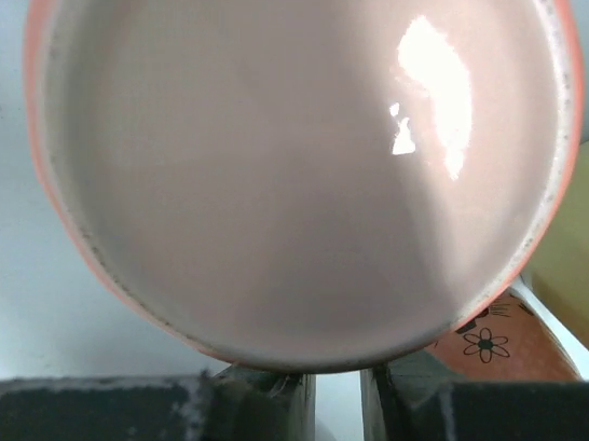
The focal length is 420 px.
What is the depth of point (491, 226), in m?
0.08
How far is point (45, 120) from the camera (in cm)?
6.5
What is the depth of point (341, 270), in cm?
7.8
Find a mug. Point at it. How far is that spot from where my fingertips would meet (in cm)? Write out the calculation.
Where the fingertips would meet: at (339, 303), depth ≈ 14.9 cm
Mug: at (305, 179), depth ≈ 7.4 cm
Ahead = object depth - fingertip depth = 7.4 - 14.9 = -7.5 cm
Right of the fingertips ≈ -0.5 cm
Down from the fingertips ≈ -3.0 cm
Total distance = √(ahead² + right² + down²) = √((-7.5)² + (-0.5)² + (-3.0)²) = 8.1 cm
